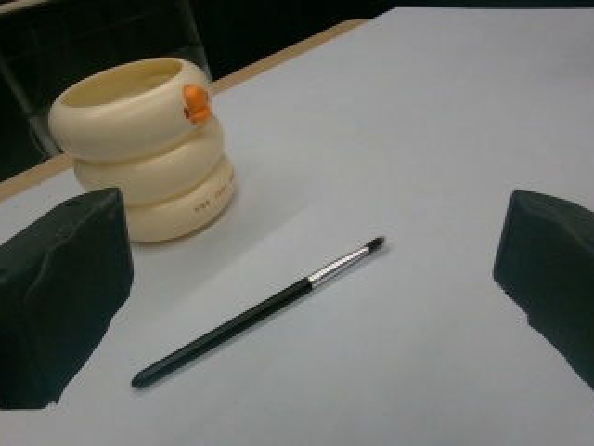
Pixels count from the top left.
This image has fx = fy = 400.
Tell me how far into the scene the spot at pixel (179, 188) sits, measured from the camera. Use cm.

roughly 25.5 cm

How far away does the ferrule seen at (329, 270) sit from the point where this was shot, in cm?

roughly 22.8 cm

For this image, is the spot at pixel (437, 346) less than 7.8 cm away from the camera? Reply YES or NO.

NO

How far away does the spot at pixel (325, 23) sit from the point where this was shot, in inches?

roughly 59.8 in

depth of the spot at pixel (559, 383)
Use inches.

roughly 6.5 in

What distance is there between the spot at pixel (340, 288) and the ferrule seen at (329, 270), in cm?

roughly 1.2 cm

